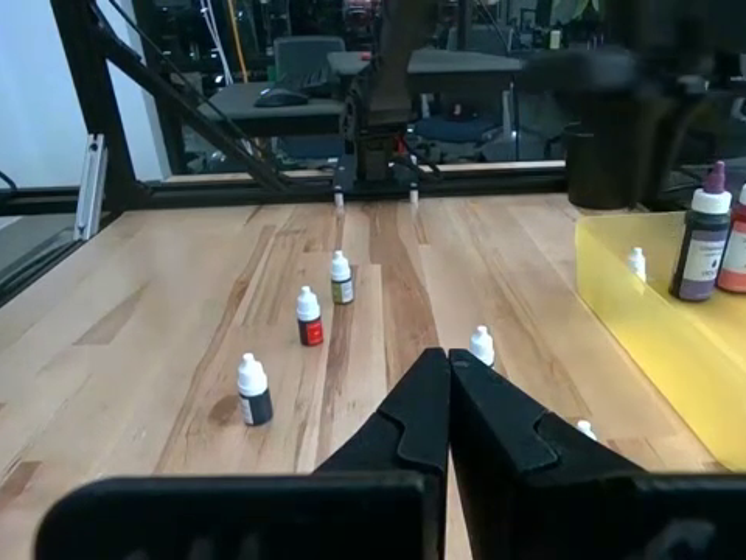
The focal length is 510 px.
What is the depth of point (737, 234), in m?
0.442
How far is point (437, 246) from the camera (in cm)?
57.5
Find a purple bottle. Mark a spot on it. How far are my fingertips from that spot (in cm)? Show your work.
Where the fingertips would meet: at (446, 368), depth ≈ 10.9 cm
Purple bottle: at (707, 218), depth ≈ 41.8 cm
Forward = object depth - fingertip depth = 41.8 - 10.9 = 30.9 cm
Right of the fingertips ≈ 24.8 cm
Down from the fingertips ≈ -7.1 cm
Straight-line distance = √(forward² + right² + down²) = √(30.9² + 24.8² + (-7.1)²) = 40.3 cm
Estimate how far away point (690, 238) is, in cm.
43.0
